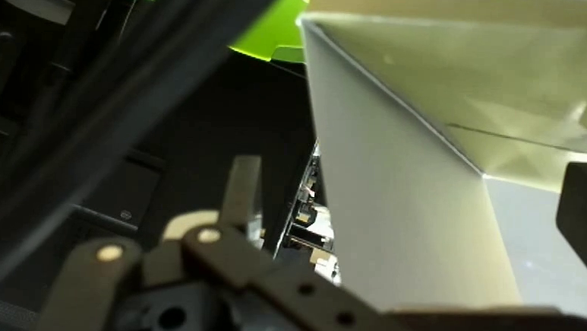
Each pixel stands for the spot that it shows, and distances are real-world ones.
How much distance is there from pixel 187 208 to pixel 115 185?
179mm

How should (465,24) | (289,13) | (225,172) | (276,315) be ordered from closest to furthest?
(276,315) → (465,24) → (289,13) → (225,172)

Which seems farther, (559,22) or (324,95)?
(324,95)

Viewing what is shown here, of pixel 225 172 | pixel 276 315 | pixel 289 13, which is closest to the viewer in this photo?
pixel 276 315

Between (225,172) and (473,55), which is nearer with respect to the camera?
(473,55)

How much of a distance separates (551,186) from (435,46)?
0.412 feet

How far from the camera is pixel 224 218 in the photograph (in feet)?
0.414

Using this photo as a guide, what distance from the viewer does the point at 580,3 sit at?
0.326 feet

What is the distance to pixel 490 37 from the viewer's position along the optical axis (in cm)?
11.4

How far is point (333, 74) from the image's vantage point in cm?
15.8

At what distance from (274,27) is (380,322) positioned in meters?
0.393

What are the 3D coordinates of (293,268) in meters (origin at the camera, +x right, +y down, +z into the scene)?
(0.000, 0.018, 0.100)

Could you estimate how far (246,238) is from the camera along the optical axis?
12.5cm

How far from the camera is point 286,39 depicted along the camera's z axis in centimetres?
45.5

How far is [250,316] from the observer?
9.6cm

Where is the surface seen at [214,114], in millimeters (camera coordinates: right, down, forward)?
(-193, -126, 1365)

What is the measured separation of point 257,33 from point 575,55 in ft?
1.236

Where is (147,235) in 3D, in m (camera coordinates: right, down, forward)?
(-0.342, 0.163, 1.336)

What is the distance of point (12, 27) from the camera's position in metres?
1.409

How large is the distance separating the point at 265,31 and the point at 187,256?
0.369 metres

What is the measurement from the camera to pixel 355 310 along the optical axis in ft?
0.294

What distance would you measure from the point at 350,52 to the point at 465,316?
85 mm

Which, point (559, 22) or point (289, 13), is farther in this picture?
point (289, 13)
